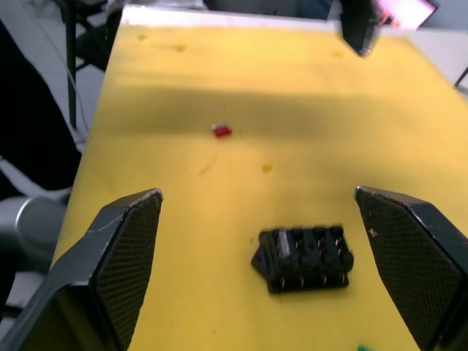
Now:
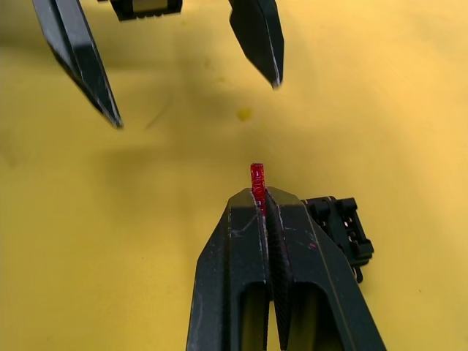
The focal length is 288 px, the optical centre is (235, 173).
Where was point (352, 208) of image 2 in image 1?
[340, 231]
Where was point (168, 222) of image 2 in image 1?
[214, 237]
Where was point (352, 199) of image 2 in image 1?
[340, 225]
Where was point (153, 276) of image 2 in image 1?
[204, 271]
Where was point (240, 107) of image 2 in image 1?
[264, 163]
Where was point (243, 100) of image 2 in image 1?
[266, 159]
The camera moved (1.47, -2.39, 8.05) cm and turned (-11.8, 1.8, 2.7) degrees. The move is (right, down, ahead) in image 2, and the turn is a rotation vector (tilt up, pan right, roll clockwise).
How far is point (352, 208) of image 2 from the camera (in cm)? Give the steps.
Match in image 1: (340, 231)
Lens distortion: small
Without the rotation = (340, 231) rotated by (11.8, -1.8, -2.7) degrees = (329, 166)
Parallax in y = 166 - 208 = -42 px
Pixels from centre = 166 - 173 = -7 px
Depth = (focal length * move down - pixels from centre * move ahead) / parallax = (288 * (-2.39) - (-7) * 8.05) / (-42) = (-688.32 - (-56.35)) / (-42) = -631.97 / (-42) = 15.0 cm
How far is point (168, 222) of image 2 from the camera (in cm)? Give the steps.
Match in image 1: (214, 237)
Lens distortion: small
Without the rotation = (214, 237) rotated by (11.8, -1.8, -2.7) degrees = (207, 178)
Parallax in y = 178 - 222 = -44 px
Pixels from centre = 178 - 173 = 5 px
Depth = (focal length * move down - pixels from centre * move ahead) / parallax = (288 * (-2.39) - 5 * 8.05) / (-44) = (-688.32 - 40.25) / (-44) = -728.57 / (-44) = 16.6 cm
